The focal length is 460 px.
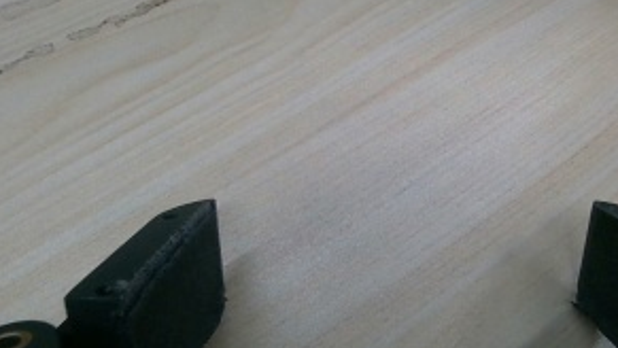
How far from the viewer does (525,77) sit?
0.440 ft

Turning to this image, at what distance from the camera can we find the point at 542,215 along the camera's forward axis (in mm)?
113

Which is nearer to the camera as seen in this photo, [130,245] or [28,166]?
[130,245]

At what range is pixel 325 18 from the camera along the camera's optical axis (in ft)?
0.501

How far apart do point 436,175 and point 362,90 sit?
35 mm

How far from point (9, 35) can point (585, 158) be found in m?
0.180

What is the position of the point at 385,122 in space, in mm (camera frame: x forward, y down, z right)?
(131, -15, 22)

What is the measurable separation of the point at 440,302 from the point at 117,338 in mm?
71

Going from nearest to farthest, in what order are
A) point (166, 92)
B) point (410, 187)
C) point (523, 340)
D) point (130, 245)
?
point (130, 245) → point (523, 340) → point (410, 187) → point (166, 92)

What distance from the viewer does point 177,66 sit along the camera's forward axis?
0.148 m

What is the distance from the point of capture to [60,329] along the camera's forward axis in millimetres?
66

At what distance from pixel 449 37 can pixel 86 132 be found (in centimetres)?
11.2

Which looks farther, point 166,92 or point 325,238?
point 166,92

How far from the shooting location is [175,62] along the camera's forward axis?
149 millimetres

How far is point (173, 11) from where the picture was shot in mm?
160

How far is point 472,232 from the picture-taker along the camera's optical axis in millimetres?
113

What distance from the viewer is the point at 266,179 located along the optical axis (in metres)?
0.126

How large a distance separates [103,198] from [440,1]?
120mm

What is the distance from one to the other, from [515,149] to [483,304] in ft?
0.148

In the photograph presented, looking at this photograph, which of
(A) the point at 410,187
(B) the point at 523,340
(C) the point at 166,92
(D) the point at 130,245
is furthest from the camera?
(C) the point at 166,92

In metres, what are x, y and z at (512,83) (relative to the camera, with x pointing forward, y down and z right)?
(0.134, -0.027, 0.061)

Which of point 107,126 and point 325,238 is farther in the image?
point 107,126

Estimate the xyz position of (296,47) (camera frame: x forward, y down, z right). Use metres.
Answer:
(0.148, -0.039, -0.003)
